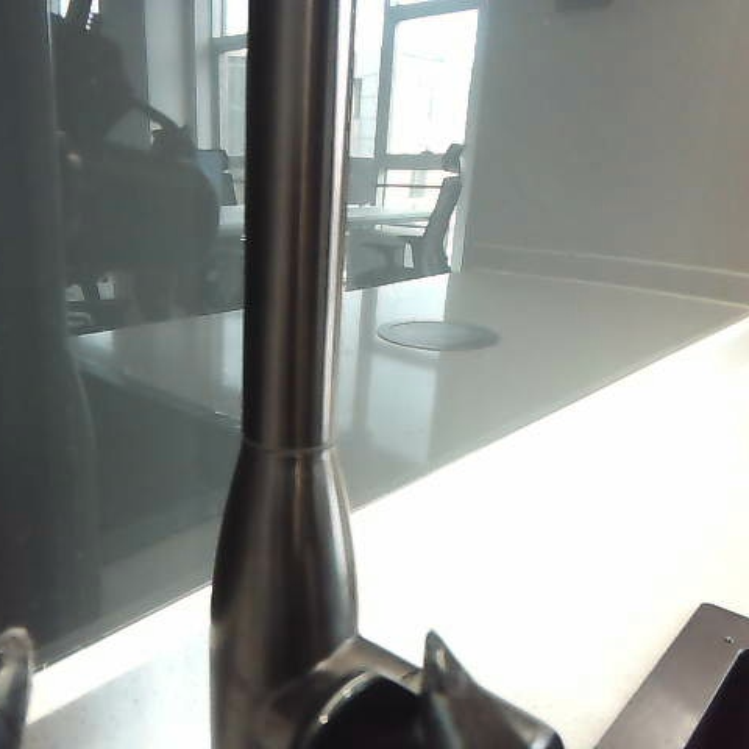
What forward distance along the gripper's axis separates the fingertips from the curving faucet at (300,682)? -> 5.6 cm
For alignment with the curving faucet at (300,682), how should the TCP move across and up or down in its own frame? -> right 1.1 cm and down 7.7 cm
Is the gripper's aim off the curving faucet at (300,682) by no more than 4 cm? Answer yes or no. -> no
